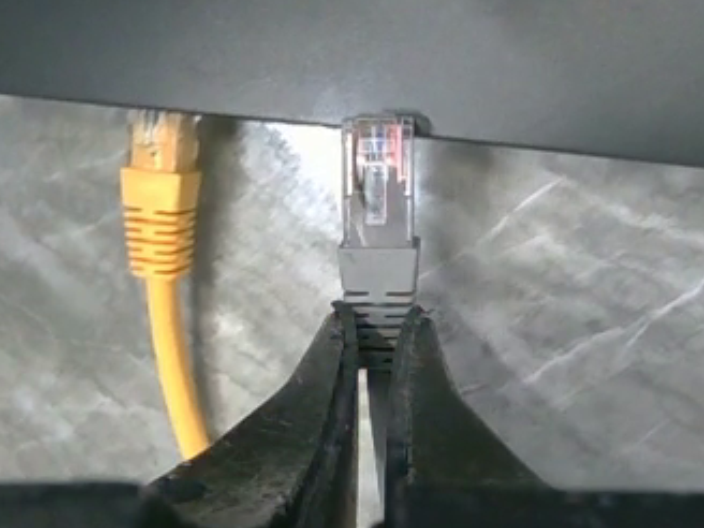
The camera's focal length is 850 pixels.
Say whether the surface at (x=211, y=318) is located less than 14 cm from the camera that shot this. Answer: No.
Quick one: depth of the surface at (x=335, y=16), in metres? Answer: That's 0.140 m.
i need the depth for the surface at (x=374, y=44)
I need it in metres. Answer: Somewhere near 0.139 m.
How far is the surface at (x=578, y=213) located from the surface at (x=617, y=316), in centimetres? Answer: Best guess: 2.1 cm.
